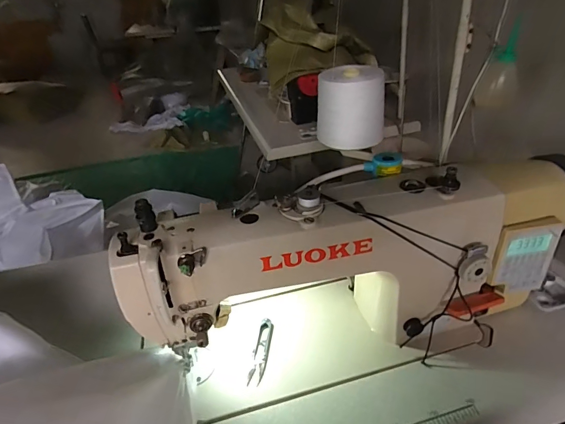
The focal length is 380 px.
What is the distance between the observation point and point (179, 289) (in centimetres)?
40.0

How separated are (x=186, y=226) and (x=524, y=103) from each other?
2.991 feet

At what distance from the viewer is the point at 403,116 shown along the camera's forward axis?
51.69 inches

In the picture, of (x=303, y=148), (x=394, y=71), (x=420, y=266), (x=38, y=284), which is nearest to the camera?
(x=420, y=266)

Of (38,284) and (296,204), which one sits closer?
(296,204)

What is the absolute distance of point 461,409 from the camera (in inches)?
17.61

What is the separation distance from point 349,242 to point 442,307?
18.2cm

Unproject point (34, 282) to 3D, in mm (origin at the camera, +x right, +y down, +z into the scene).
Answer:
(-458, 131, 711)

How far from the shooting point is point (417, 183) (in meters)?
0.461

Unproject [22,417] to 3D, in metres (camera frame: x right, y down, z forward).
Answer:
(-0.250, 0.198, 0.371)

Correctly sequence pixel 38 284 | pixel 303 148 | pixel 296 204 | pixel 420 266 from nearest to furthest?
pixel 296 204 → pixel 420 266 → pixel 38 284 → pixel 303 148

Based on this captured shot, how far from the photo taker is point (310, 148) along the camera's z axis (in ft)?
3.850

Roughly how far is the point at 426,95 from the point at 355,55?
27.7 cm

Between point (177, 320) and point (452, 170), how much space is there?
35.5 cm

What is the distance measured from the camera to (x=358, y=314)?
59.2cm

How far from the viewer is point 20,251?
1298 millimetres

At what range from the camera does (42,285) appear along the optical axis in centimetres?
71.5

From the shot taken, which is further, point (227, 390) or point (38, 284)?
point (38, 284)

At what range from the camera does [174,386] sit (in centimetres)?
47.5

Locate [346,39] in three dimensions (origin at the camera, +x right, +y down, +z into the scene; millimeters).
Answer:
(213, -571, 1244)

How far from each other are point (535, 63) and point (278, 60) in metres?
0.719

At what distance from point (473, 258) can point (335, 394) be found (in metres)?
0.238
